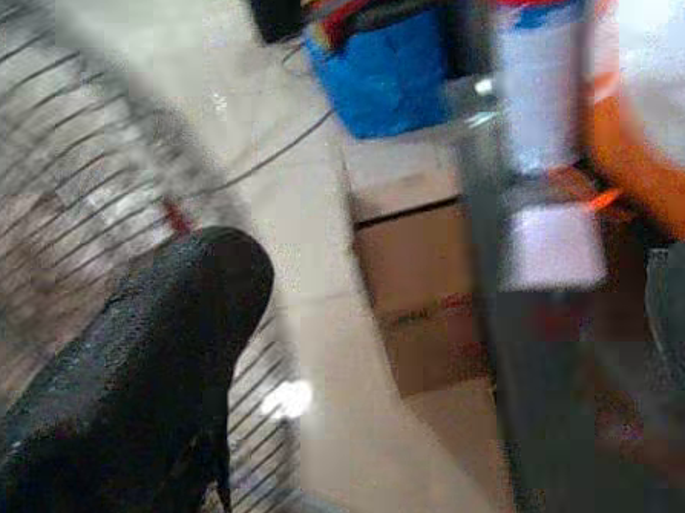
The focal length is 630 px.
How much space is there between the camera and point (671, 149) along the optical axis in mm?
335

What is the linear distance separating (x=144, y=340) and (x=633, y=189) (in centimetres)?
38.8

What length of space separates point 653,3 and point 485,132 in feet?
0.887

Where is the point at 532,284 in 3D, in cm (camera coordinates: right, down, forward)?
(13.0, 1.9, 41.7)

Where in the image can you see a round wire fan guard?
[14, 202]

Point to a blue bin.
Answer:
(390, 66)

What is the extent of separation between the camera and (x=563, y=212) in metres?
0.455

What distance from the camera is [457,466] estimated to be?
90.7cm

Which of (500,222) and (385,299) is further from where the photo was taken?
(385,299)

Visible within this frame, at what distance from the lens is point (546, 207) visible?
46.5 centimetres

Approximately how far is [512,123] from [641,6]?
168 mm

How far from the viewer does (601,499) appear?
0.312m

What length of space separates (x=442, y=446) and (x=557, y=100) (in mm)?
641

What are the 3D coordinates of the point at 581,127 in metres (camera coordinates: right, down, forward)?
(0.178, -0.096, 0.444)

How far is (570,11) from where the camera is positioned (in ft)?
1.268

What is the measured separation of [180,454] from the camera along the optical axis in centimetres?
7.6

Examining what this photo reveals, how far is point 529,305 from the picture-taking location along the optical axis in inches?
16.40

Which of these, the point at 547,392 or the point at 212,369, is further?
the point at 547,392

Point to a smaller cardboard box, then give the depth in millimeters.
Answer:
(422, 267), 935 millimeters

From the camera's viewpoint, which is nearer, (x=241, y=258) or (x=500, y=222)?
(x=241, y=258)
